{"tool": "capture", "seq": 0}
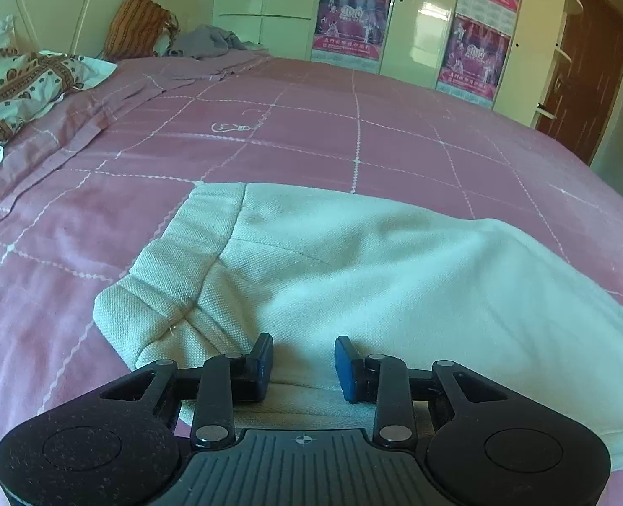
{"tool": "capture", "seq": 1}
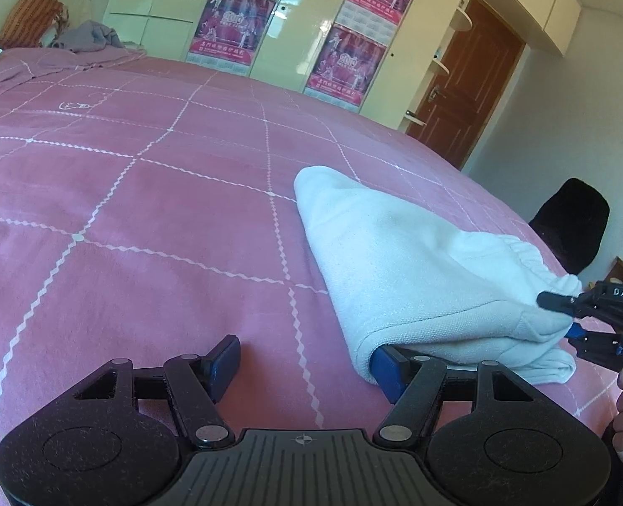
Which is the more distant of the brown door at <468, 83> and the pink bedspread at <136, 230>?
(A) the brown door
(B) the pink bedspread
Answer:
(A) the brown door
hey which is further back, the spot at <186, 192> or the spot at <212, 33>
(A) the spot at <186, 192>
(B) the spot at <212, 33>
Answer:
(B) the spot at <212, 33>
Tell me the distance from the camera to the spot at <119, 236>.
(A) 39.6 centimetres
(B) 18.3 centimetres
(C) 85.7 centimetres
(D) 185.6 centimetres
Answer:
(B) 18.3 centimetres
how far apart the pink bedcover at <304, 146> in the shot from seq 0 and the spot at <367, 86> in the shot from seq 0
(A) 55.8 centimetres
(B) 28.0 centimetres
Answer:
(A) 55.8 centimetres
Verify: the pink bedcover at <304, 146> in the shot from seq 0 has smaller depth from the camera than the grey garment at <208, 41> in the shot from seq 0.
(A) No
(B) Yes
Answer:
(B) Yes
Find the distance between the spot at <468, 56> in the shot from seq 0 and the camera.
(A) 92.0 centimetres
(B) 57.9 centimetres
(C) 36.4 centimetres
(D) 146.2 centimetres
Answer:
(D) 146.2 centimetres
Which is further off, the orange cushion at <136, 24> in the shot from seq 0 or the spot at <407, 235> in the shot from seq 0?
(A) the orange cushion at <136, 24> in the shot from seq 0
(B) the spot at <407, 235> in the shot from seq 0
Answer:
(A) the orange cushion at <136, 24> in the shot from seq 0
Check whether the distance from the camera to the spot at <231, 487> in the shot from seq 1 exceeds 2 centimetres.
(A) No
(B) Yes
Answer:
(B) Yes
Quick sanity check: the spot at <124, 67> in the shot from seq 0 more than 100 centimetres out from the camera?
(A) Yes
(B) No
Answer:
(B) No
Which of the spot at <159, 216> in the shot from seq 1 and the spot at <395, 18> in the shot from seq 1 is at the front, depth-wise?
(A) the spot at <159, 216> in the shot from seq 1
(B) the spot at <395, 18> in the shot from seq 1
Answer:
(A) the spot at <159, 216> in the shot from seq 1
